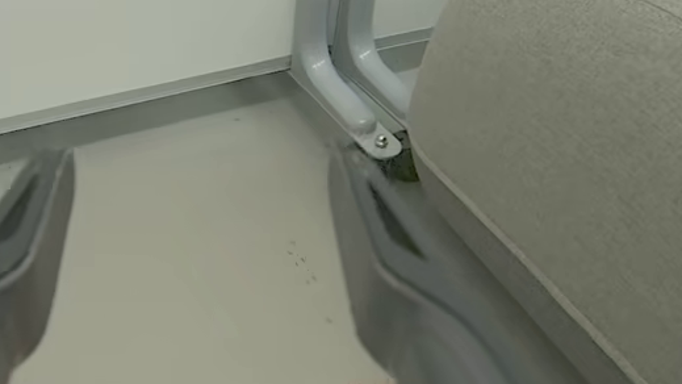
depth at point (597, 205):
20.3 inches
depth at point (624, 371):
20.7 inches
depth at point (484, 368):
3.3 inches
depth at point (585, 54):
20.1 inches
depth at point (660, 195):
18.6 inches
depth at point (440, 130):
25.5 inches
